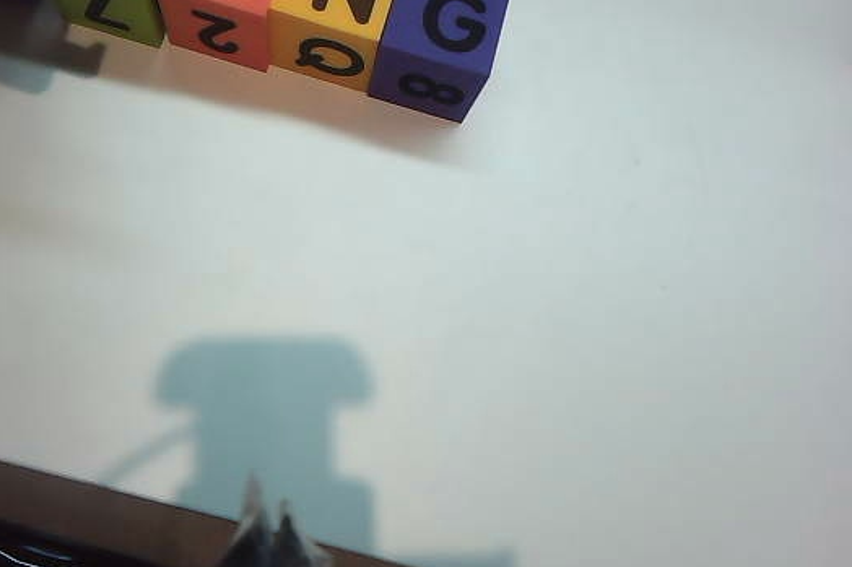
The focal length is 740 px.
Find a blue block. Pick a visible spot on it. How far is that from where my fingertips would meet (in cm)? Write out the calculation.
Where the fingertips would meet: pixel (272, 531), depth ≈ 9.6 cm
Blue block: pixel (438, 44), depth ≈ 32.9 cm
Ahead = object depth - fingertip depth = 32.9 - 9.6 = 23.3 cm
Right of the fingertips ≈ 5.2 cm
Down from the fingertips ≈ -12.6 cm
Distance = √(ahead² + right² + down²) = √(23.3² + 5.2² + (-12.6)²) = 27.0 cm
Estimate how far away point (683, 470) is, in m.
0.343
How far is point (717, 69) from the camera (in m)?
0.399
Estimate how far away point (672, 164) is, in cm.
38.2
